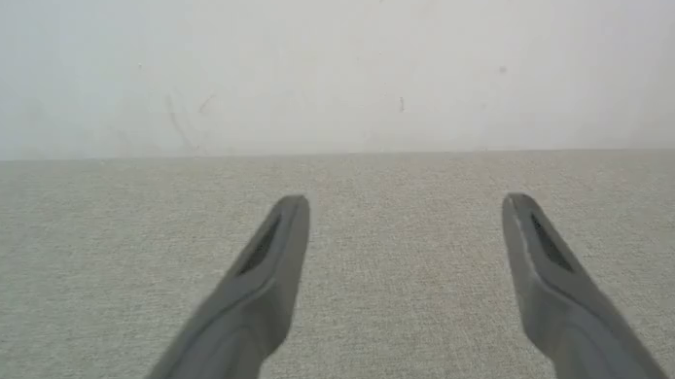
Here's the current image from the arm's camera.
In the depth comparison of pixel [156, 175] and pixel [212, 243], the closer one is pixel [212, 243].
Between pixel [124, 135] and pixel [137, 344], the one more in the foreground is pixel [137, 344].
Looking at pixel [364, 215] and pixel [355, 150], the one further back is pixel [355, 150].
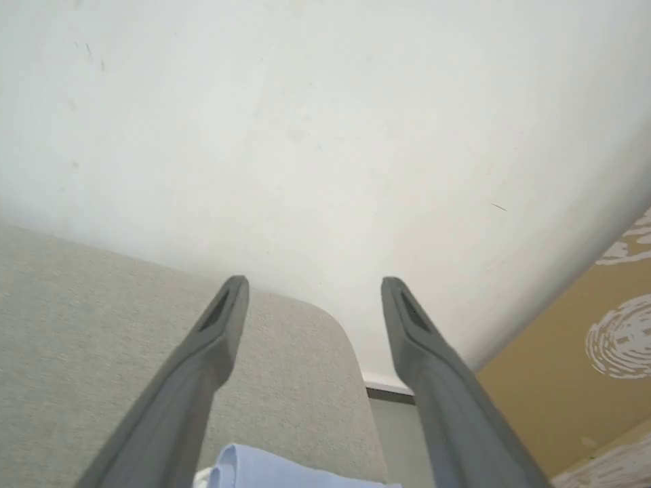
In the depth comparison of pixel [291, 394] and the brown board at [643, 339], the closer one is pixel [291, 394].
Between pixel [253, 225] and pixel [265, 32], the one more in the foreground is pixel [265, 32].
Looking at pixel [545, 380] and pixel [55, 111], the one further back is pixel [545, 380].
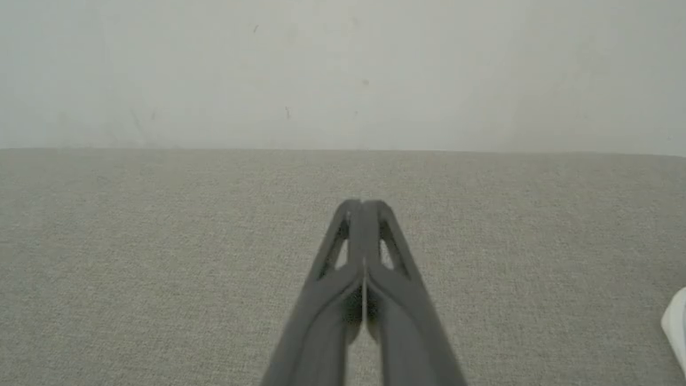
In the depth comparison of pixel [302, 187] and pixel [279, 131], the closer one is pixel [302, 187].
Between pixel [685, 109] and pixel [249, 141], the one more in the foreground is pixel [685, 109].
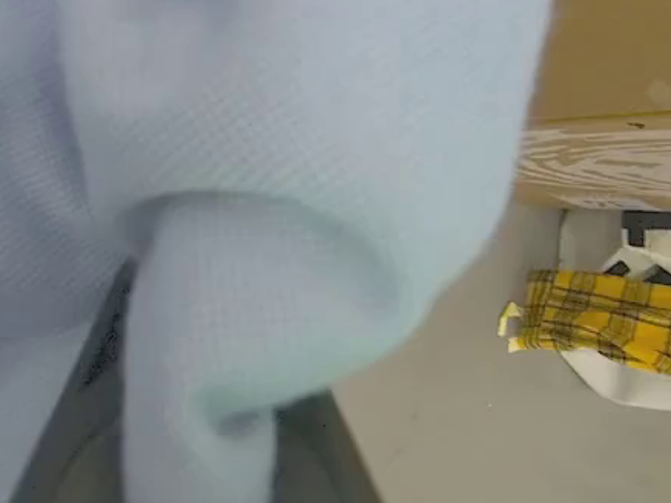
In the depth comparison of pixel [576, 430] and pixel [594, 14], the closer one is pixel [594, 14].
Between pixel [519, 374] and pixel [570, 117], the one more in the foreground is pixel [570, 117].
